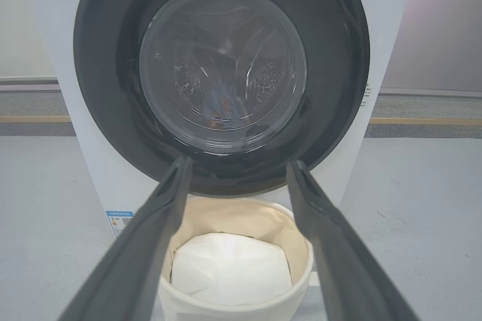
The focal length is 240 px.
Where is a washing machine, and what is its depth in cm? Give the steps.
Pixel: (220, 61)
Endpoints: (65, 101), (375, 101)
Span in the image = 375 − 65 = 310 px
Real span ≈ 57.9 cm
Distance = focal length × real span ÷ span in the image = 240 × 57.9 ÷ 310 = 44.8 cm
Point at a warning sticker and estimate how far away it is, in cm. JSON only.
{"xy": [120, 218], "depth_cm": 58.6}
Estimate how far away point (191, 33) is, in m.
0.40
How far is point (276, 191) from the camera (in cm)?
55.2
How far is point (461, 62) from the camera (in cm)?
140.6
